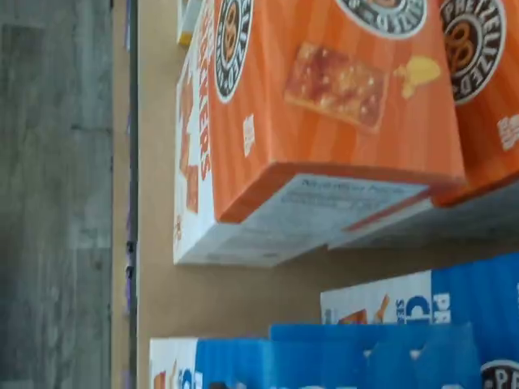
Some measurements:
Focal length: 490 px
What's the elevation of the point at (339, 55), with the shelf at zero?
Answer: Relative to the shelf, the height of the point at (339, 55) is 0.213 m.
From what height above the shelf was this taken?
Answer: The lens's height over the shelf is 0.340 m.
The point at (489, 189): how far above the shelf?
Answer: The point at (489, 189) is 0.164 m above the shelf.
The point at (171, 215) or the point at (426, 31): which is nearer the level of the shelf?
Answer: Of the point at (171, 215) and the point at (426, 31), the point at (171, 215) is lower.
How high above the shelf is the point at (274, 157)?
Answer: The point at (274, 157) is 0.210 m above the shelf.
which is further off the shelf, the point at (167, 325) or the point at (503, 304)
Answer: Of the point at (167, 325) and the point at (503, 304), the point at (503, 304) is higher.
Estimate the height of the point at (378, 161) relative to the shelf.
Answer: Relative to the shelf, the height of the point at (378, 161) is 0.213 m.
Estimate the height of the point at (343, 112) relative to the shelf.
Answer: The point at (343, 112) is 0.213 m above the shelf.
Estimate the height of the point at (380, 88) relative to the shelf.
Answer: The point at (380, 88) is 0.213 m above the shelf.
